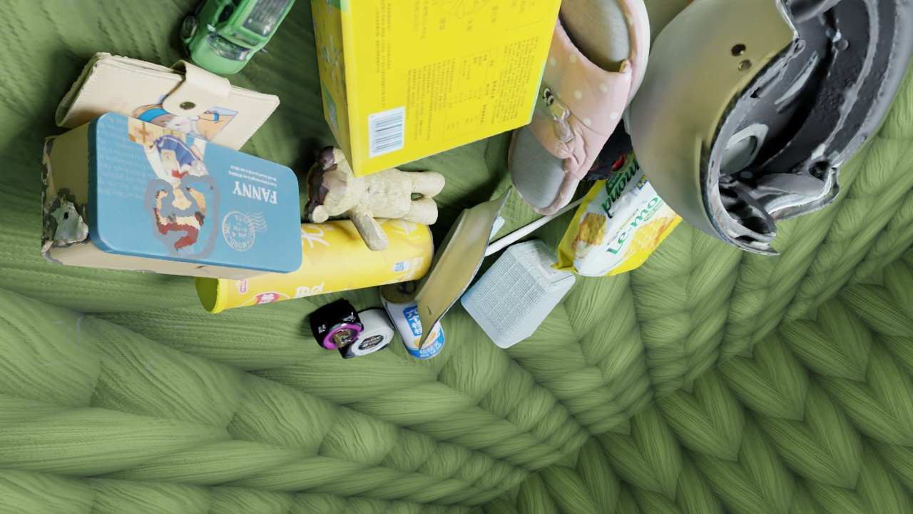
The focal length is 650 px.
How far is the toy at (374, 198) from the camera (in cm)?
58.3
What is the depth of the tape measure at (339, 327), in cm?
76.0
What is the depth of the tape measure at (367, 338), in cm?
81.6
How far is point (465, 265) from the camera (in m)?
0.676
